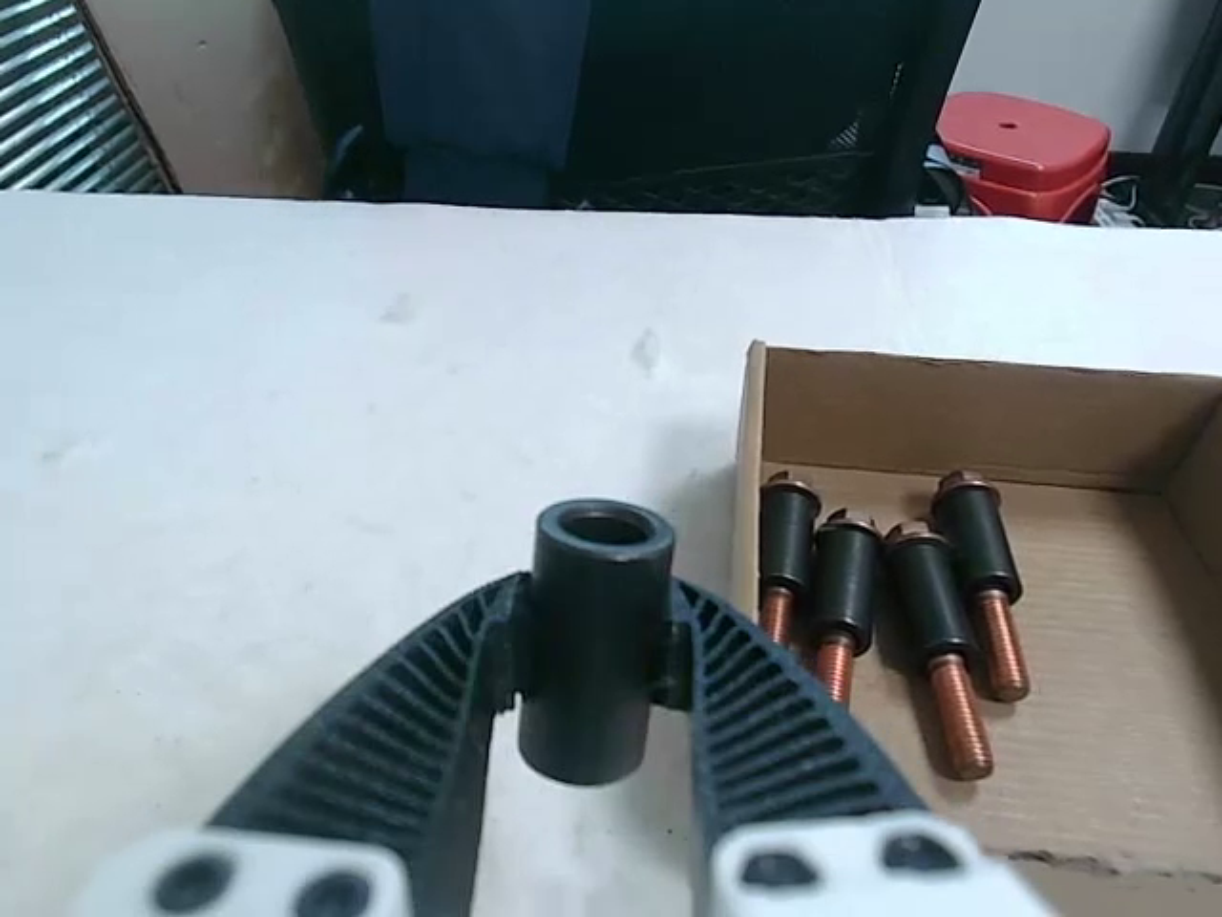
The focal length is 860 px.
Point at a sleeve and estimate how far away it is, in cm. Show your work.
Pixel: (602, 640)
Edge pixels: (588, 783), (607, 499)
Span in the image = √((607 - 588)² + (783 - 499)²) = 285 px
Actual span ≈ 4.3 cm
Depth = focal length × actual span / span in the image = 860 × 4.3 / 285 = 13.0 cm
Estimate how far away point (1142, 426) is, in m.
0.269
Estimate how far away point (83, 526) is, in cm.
28.3
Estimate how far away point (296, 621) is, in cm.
25.3
